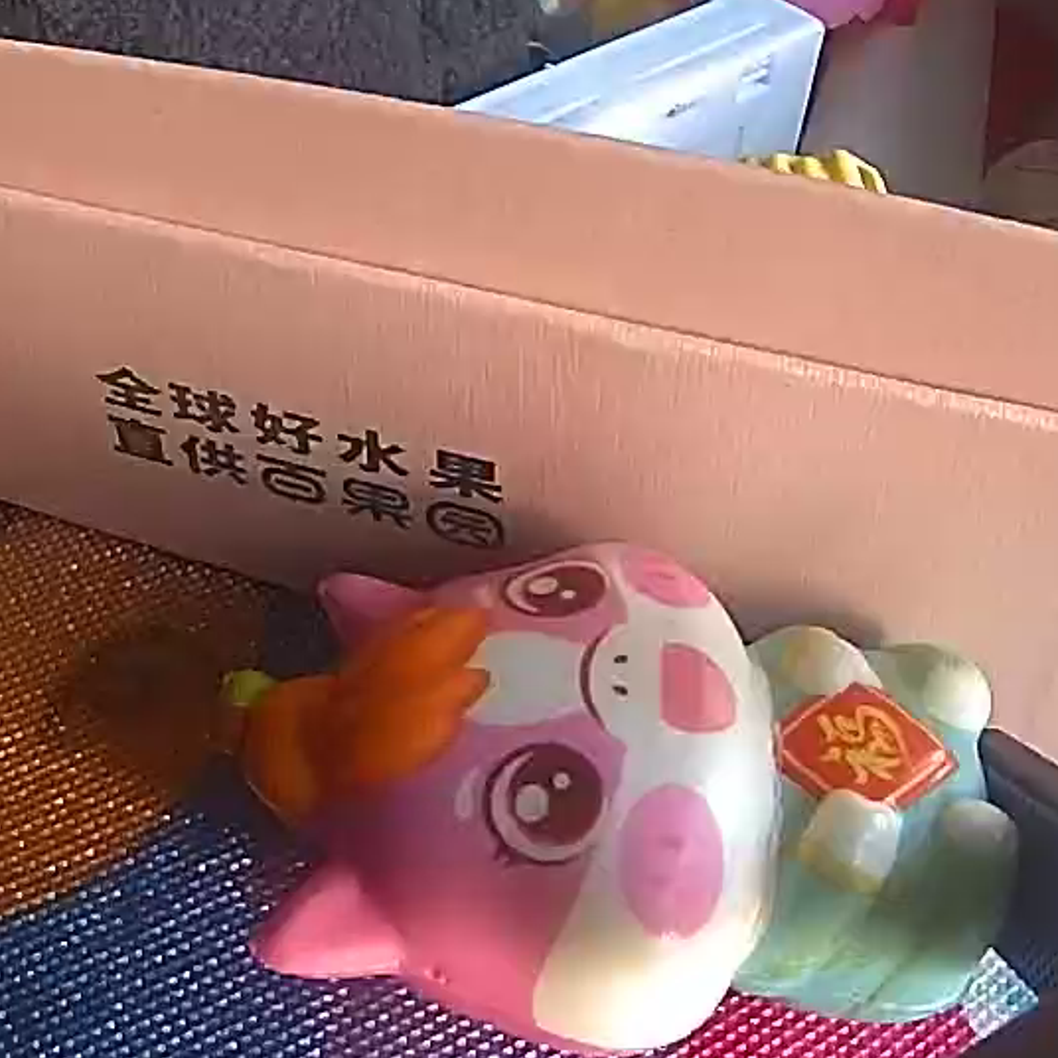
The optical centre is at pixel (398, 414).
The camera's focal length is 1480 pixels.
Relative to the camera, what is the 3D location of the pink cow toy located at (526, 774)? Give three values in millimeters along the axes x right, y down, z forward.
(7, 30, 114)
